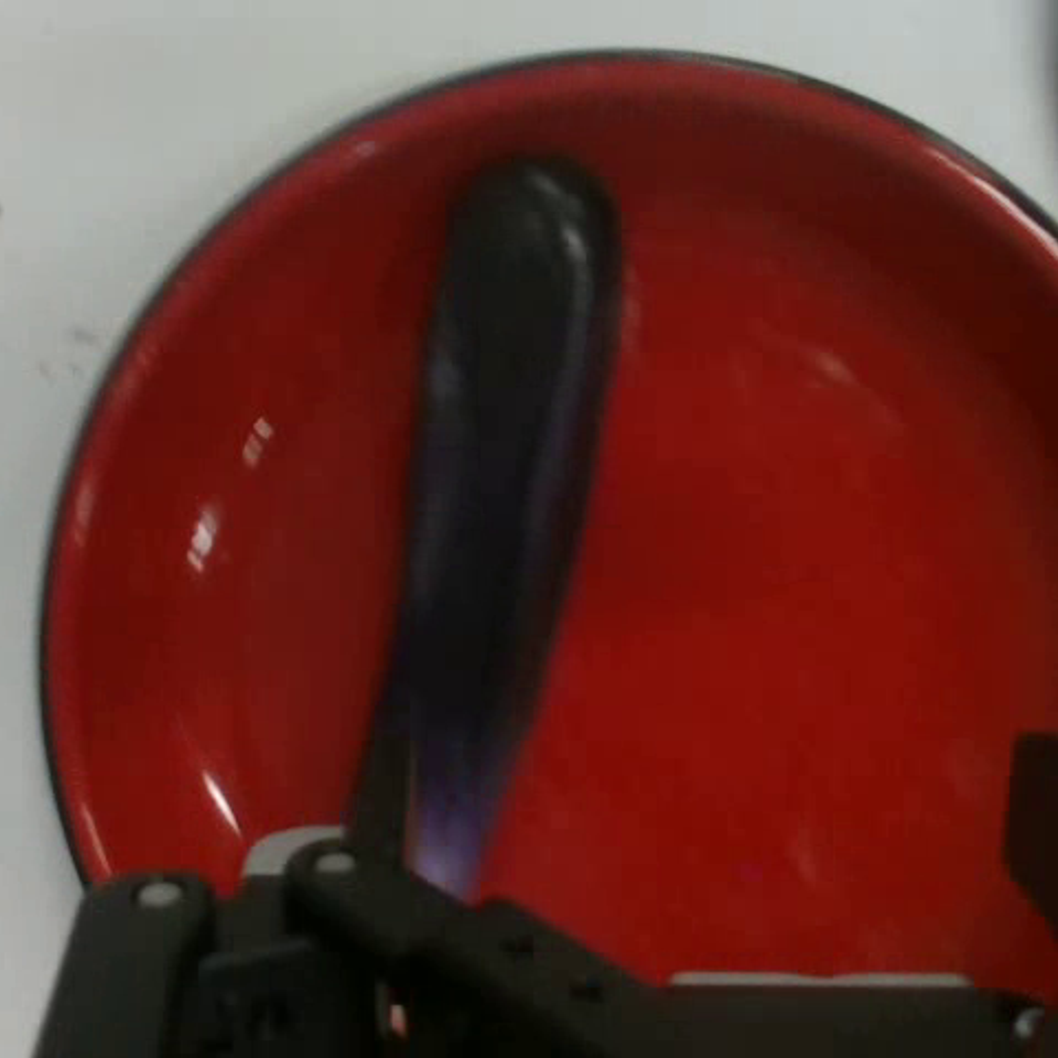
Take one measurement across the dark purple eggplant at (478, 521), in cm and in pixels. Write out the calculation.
Physical size ≈ 4.0 cm
Endpoints: (405, 508), (579, 540)
Size in the image = √((579 − 405)² + (540 − 508)²) = 177 px
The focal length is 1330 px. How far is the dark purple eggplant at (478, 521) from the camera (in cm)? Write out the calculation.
Depth = focal length × physical size / size in the image = 1330 × 4.0 / 177 = 30.1 cm
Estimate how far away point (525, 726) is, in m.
0.31
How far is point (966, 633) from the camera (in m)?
0.31
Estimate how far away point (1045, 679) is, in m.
0.30
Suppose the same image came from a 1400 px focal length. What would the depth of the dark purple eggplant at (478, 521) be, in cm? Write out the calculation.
Depth = focal length × physical size / size in the image = 1400 × 4.0 / 177 = 31.6 cm
